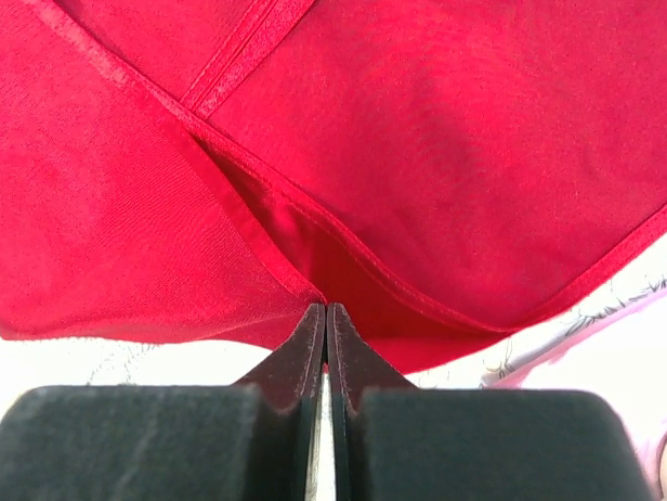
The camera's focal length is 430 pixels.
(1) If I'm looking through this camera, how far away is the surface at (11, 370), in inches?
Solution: approx. 9 in
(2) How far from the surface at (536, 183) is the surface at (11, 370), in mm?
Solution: approx. 285 mm
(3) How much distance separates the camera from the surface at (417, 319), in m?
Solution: approx. 0.18 m
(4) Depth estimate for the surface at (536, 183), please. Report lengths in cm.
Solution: approx. 17 cm
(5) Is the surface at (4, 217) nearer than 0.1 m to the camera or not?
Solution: no
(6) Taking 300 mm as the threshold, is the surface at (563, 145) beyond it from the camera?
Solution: no
